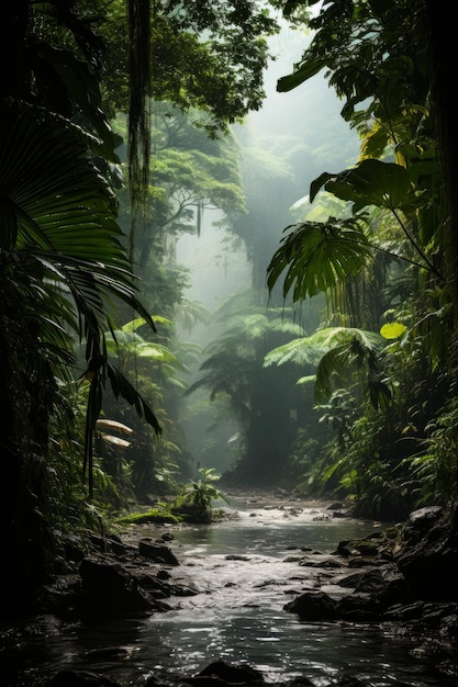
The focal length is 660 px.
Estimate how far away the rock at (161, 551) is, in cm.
625.4
